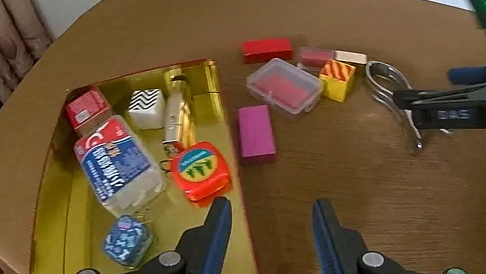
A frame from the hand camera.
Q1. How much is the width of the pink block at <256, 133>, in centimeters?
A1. 3.1 centimeters

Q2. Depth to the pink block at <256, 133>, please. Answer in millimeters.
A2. 269 millimeters

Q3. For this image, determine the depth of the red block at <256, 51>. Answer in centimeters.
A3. 34.7 centimeters

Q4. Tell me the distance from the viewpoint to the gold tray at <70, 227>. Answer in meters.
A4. 0.207 meters

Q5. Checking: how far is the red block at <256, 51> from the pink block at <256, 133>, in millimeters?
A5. 127 millimeters

